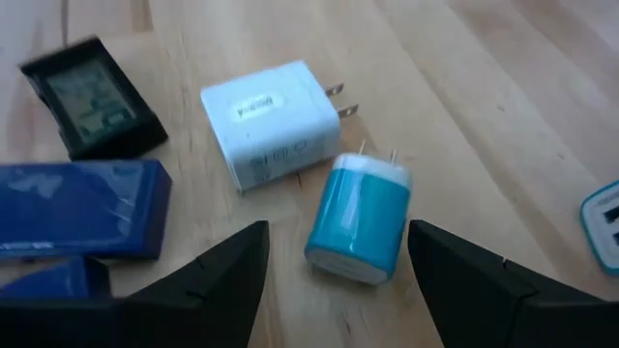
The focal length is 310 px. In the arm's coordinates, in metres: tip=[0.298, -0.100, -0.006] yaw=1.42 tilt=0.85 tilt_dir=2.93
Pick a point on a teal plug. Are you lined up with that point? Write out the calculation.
Teal plug: at (360, 217)
Where the gripper would land, going straight down: (341, 231)
Error right in the picture ≈ 0.003 m
Error up in the picture ≈ -0.003 m
Picture right, in the arm's axes = (cos(yaw), sin(yaw)) = (cos(1.42), sin(1.42)) = (0.150, 0.989)
Picture up, in the arm's axes = (-sin(yaw), cos(yaw)) = (-0.989, 0.150)
Move = error right × picture right + error up × picture up = 0.003 × (0.150, 0.989) + (-0.003) × (-0.989, 0.150) = (0.003, 0.003) m
New position = tip + move = (0.298, -0.100) + (0.003, 0.003) = (0.301, -0.097) m
Distance to move = √(0.003² + 0.003²) = 0.004 m
Lined up (within 0.02 m)? 0.004 < 0.02, so yes
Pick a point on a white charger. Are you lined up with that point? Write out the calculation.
White charger: at (271, 123)
Where the gripper would land, going straight down: (341, 231)
Error right in the picture ≈ -0.025 m
Error up in the picture ≈ 0.032 m
Picture right, in the arm's axes = (cos(yaw), sin(yaw)) = (cos(1.42), sin(1.42)) = (0.150, 0.989)
Picture up, in the arm's axes = (-sin(yaw), cos(yaw)) = (-0.989, 0.150)
Move = error right × picture right + error up × picture up = -0.025 × (0.150, 0.989) + 0.032 × (-0.989, 0.150) = (-0.035, -0.020) m
New position = tip + move = (0.298, -0.100) + (-0.035, -0.020) = (0.263, -0.120) m
Distance to move = √((-0.035)² + (-0.020)²) = 0.040 m
Lined up (within 0.02 m)? 0.040 ≥ 0.02, so no
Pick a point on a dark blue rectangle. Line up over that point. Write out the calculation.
Dark blue rectangle: at (78, 210)
Where the gripper would land, going straight down: (341, 231)
Error right in the picture ≈ -0.086 m
Error up in the picture ≈ 0.003 m
Picture right, in the arm's axes = (cos(yaw), sin(yaw)) = (cos(1.42), sin(1.42)) = (0.150, 0.989)
Picture up, in the arm's axes = (-sin(yaw), cos(yaw)) = (-0.989, 0.150)
Move = error right × picture right + error up × picture up = -0.086 × (0.150, 0.989) + 0.003 × (-0.989, 0.150) = (-0.016, -0.085) m
New position = tip + move = (0.298, -0.100) + (-0.016, -0.085) = (0.282, -0.185) m
Distance to move = √((-0.016)² + (-0.085)²) = 0.086 m
Lined up before moving (within 0.02 m)? 0.086 ≥ 0.02, so no
